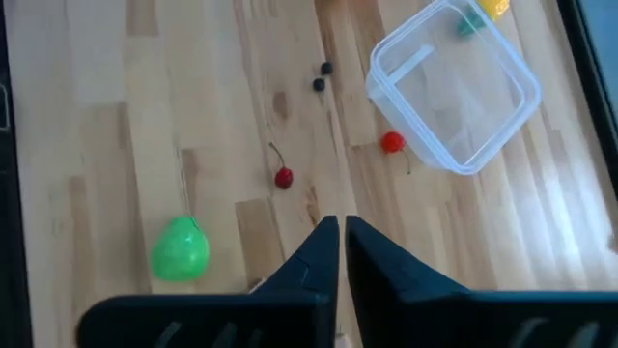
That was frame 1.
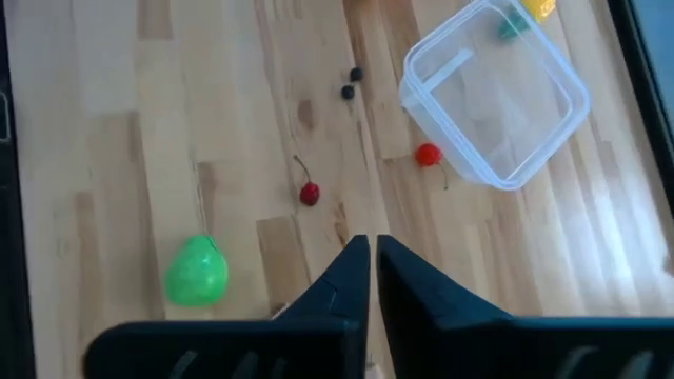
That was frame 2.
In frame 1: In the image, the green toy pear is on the left.
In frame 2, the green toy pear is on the left.
